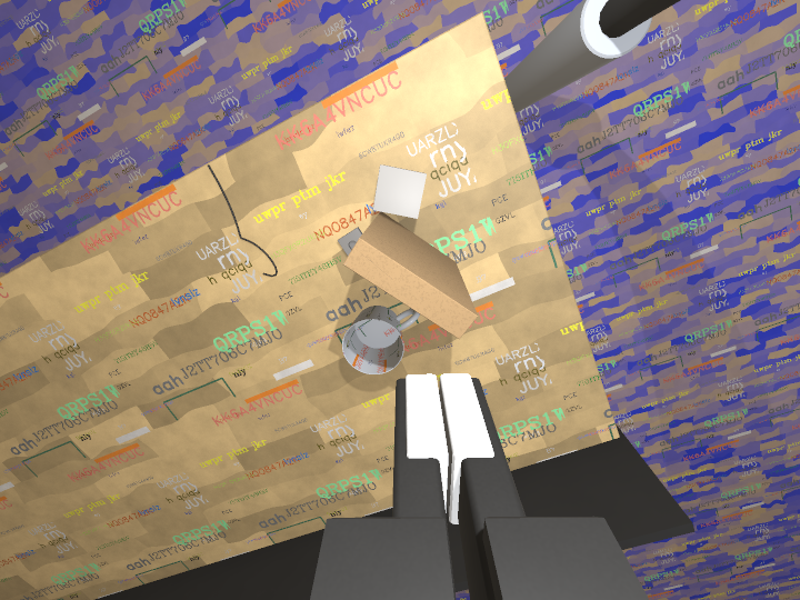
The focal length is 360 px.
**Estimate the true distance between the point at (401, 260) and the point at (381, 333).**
281mm

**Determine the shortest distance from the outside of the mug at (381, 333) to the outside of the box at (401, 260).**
57mm

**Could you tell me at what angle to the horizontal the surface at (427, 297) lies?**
0°

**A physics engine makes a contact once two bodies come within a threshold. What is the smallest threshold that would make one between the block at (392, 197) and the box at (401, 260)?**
5mm

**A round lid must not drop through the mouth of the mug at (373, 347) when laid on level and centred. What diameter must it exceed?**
95mm

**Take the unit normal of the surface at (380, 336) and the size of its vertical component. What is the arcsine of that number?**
90°

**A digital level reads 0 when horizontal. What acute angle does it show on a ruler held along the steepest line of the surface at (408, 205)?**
0°

